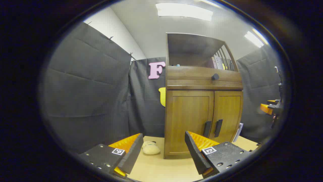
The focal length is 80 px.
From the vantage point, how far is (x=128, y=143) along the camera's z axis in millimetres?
85
